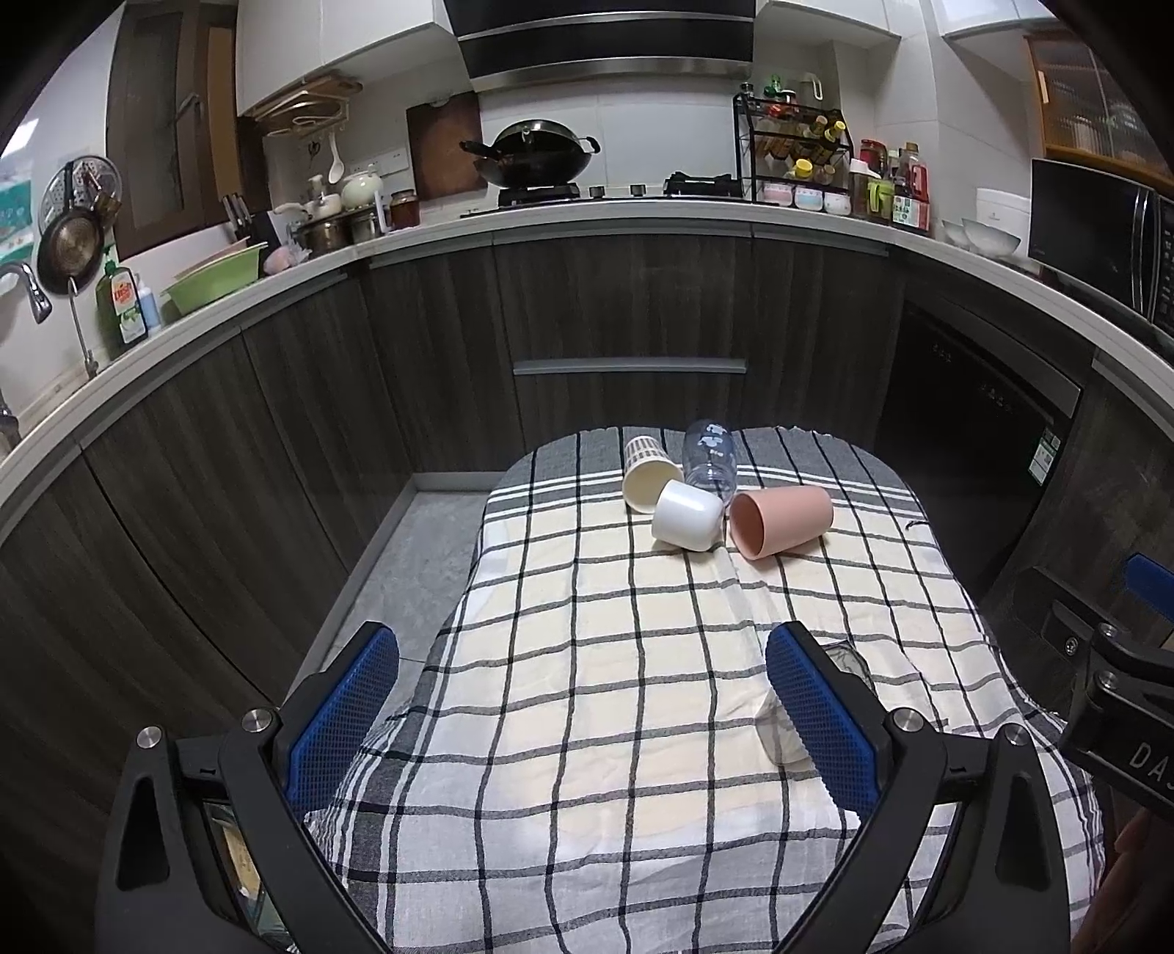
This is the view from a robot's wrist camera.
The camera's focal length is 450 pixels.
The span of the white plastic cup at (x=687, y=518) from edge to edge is 0.070 meters.
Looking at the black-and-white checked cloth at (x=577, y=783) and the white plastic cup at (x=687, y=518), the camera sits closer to the black-and-white checked cloth.
